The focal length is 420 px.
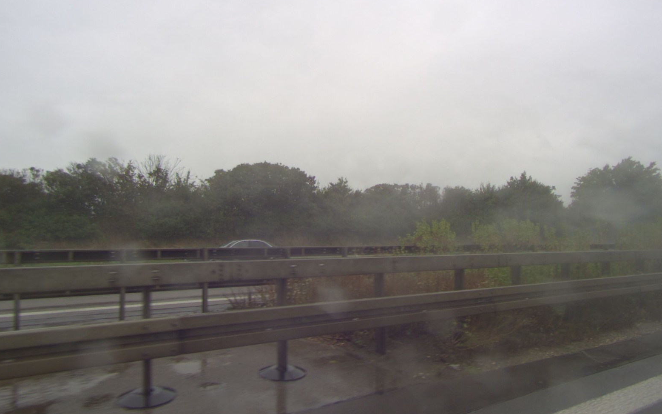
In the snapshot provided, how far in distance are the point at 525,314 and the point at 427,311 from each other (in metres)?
2.57

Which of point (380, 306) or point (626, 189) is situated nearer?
point (380, 306)

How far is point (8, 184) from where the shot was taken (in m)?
23.7

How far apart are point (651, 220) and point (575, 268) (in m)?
2.89

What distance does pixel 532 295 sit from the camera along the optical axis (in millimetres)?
6209

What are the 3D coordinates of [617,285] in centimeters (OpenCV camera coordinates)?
(494, 132, 755)

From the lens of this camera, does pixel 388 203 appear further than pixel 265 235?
Yes

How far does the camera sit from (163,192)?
2979cm

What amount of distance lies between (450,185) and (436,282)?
142 ft

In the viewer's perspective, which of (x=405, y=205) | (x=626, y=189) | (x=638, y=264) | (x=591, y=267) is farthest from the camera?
(x=626, y=189)

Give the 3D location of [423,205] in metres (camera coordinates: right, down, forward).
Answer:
(9.40, -0.09, 43.77)

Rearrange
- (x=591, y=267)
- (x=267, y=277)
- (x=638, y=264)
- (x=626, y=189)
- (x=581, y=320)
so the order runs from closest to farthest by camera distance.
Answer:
(x=267, y=277)
(x=581, y=320)
(x=591, y=267)
(x=638, y=264)
(x=626, y=189)

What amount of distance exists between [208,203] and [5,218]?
39.0 ft

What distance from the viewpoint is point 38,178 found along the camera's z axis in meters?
24.1

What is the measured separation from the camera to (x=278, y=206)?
32805 mm

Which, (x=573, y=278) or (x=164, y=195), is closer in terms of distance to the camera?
(x=573, y=278)

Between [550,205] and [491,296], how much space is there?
50434 millimetres

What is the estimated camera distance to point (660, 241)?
31.6ft

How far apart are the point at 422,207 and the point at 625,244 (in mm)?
34393

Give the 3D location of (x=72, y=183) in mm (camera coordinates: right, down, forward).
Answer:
(-15624, -1385, 24440)

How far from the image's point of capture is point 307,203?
1334 inches

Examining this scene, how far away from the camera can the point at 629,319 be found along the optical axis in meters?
7.31

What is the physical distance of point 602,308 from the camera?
25.2ft
